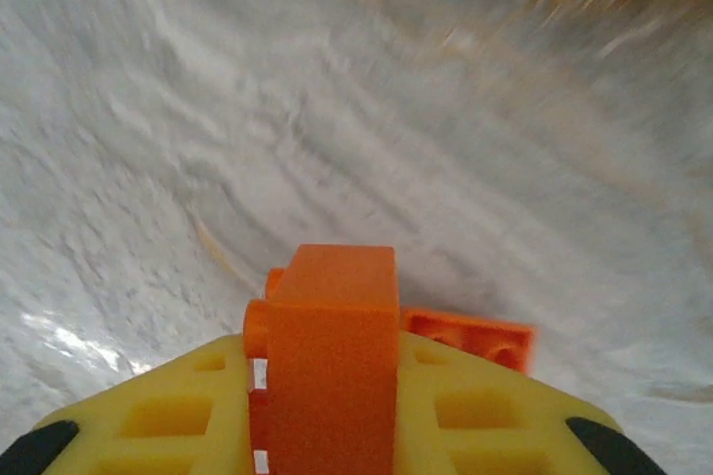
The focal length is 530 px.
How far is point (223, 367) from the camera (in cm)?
7.9
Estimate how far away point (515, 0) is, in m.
0.140
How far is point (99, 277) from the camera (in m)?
0.141
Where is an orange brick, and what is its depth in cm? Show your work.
Pixel: (327, 359)
Endpoints: (268, 365), (397, 365)
Apparent size = 397 - 268 = 129 px
Physical size ≈ 1.9 cm
Distance = focal length * physical size / apparent size = 530 * 1.9 / 129 = 7.8 cm
